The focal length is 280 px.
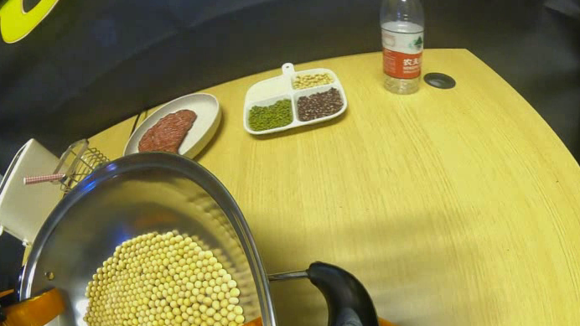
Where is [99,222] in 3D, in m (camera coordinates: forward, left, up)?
(0.199, 0.179, -0.052)

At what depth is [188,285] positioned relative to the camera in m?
0.171

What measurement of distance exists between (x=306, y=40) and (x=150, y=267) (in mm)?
498

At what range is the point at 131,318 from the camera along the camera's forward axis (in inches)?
6.26

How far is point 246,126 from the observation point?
1.331 ft

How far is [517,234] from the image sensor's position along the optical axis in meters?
0.196

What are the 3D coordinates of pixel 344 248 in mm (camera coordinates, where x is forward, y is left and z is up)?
(248, -53, -95)

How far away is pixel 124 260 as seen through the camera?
200 millimetres

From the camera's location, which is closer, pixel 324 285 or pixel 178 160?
pixel 324 285

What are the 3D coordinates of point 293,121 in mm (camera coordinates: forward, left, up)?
(379, -5, 66)

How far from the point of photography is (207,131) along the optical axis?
41.1 cm

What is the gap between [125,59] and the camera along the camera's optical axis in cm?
46.8

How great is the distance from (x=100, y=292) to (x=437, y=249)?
0.333 metres

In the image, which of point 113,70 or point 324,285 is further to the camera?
point 113,70

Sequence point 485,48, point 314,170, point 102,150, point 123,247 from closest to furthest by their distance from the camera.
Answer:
point 123,247 < point 314,170 < point 485,48 < point 102,150

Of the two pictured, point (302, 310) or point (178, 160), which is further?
point (302, 310)

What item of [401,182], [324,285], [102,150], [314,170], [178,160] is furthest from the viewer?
[102,150]

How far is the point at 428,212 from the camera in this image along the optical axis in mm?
248

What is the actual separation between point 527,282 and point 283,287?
25.0 centimetres

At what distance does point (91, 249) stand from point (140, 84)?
468 millimetres

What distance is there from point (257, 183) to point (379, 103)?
0.224m

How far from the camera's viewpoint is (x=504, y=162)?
258mm

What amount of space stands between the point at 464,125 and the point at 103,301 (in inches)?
19.07
